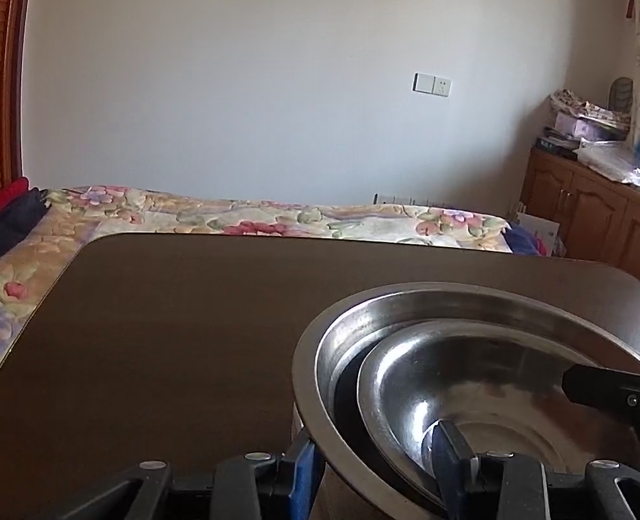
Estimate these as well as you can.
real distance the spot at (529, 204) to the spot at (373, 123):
0.88 meters
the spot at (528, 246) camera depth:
1.40 meters
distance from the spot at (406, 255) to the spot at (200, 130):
1.75 meters
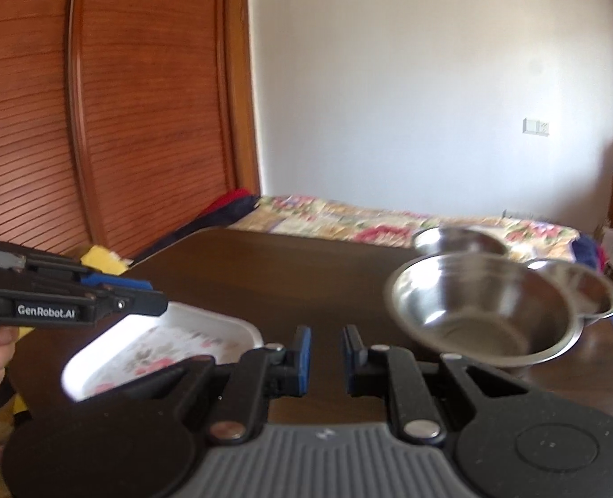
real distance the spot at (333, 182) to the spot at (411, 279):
2.05 meters
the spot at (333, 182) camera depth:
2.28 meters
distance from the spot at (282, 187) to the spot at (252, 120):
0.56 meters
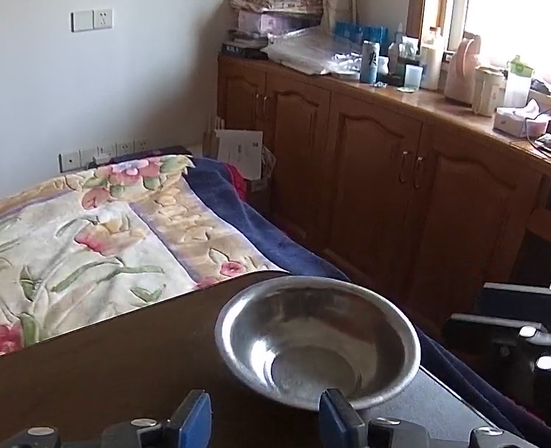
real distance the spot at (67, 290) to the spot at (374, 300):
0.66 meters
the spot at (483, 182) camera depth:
1.14 meters
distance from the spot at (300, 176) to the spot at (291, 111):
0.25 meters
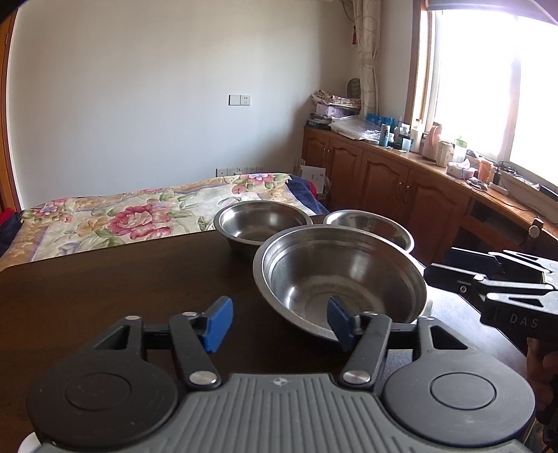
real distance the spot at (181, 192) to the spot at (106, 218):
0.40 meters
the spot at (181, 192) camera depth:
1.18 meters
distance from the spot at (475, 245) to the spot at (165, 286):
1.38 meters
